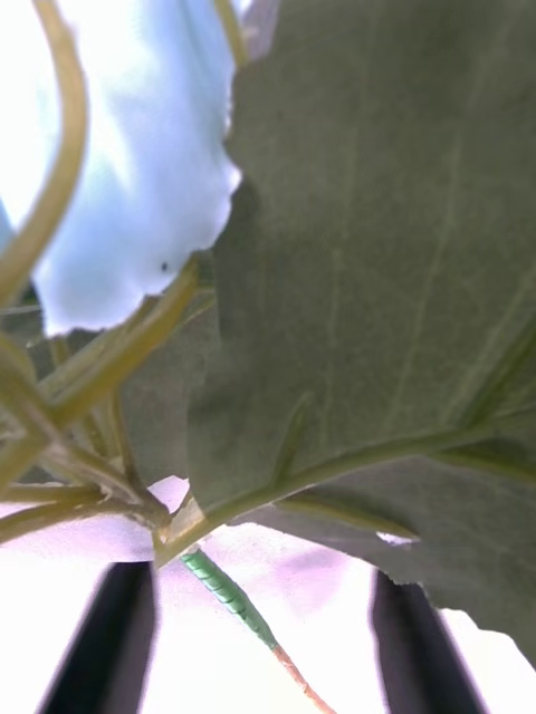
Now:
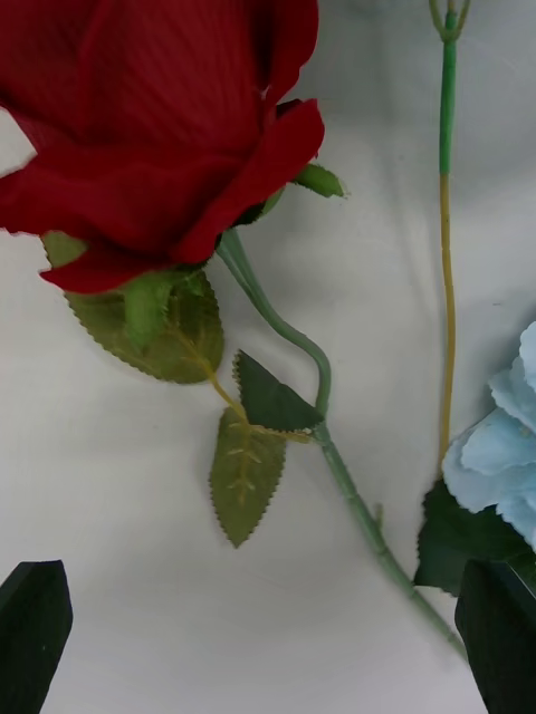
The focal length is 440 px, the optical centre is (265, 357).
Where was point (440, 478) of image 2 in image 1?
out of view
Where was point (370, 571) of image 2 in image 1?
out of view
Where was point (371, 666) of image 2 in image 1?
out of view
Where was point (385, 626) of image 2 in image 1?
out of view
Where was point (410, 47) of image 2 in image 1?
out of view
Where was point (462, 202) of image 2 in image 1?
out of view
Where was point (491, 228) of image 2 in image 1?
out of view
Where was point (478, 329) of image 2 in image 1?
out of view
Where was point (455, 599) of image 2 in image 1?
out of view
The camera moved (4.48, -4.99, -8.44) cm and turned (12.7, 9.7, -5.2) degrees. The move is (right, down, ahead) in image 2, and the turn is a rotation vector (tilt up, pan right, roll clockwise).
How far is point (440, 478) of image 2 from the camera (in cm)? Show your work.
Same point in image 1: out of view, so can't triangulate
Depth by eye ≈ 19.5 cm
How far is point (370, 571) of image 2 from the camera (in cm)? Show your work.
Same point in image 1: out of view, so can't triangulate
Depth by eye ≈ 19.8 cm
